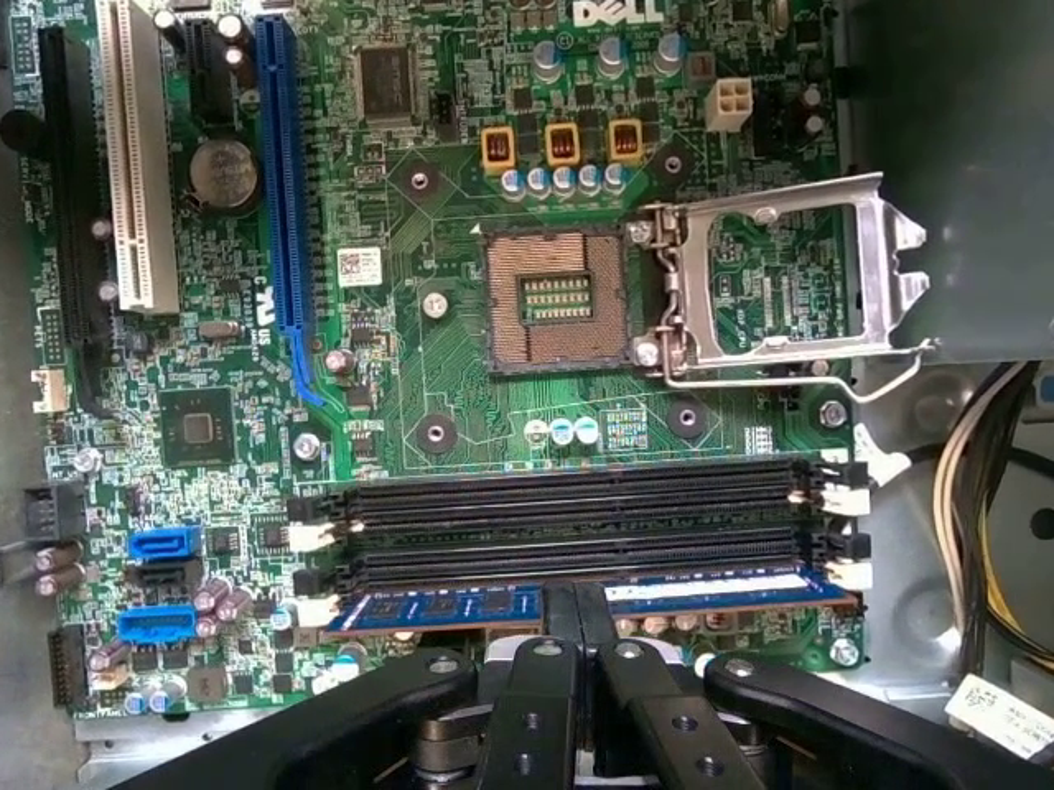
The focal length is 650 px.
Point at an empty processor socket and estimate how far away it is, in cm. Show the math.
Pixel: (555, 298)
Opposite edges: (553, 234), (559, 369)
Apparent span = √((559 - 553)² + (369 - 234)²) = 135 px
True span ≈ 4.0 cm
Depth = focal length · true span / apparent span = 650 · 4.0 / 135 = 19.3 cm
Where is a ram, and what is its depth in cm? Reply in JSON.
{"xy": [438, 608], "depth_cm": 17.7}
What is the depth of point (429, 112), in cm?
19.2
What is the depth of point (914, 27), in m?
0.167
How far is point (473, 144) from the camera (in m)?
0.192
